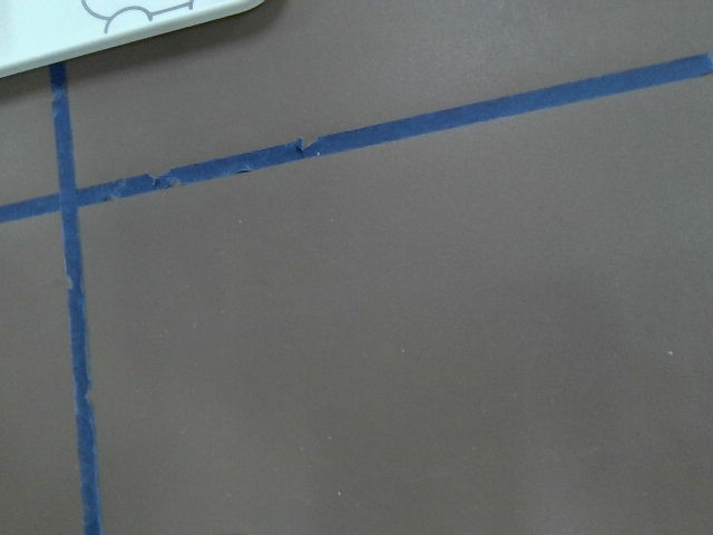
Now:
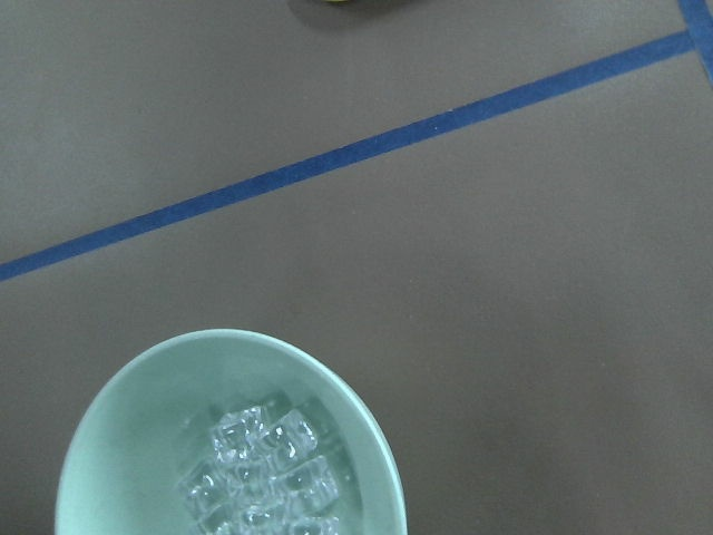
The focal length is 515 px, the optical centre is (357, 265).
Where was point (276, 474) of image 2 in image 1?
out of view
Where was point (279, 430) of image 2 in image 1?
out of view
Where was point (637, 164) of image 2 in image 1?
[3, 296]
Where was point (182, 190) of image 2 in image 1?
out of view
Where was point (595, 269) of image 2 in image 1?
out of view
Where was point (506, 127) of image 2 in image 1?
out of view
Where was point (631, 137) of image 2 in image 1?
[4, 274]
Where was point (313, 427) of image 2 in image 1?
out of view
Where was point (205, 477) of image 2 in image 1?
out of view
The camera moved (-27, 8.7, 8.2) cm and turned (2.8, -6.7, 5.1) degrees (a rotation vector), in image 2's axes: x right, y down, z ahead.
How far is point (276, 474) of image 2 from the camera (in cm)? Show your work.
Same point in image 1: out of view, so can't triangulate
Estimated depth ≈ 22.5 cm
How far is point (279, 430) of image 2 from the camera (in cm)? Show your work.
Same point in image 1: out of view, so can't triangulate
Estimated depth ≈ 22.8 cm
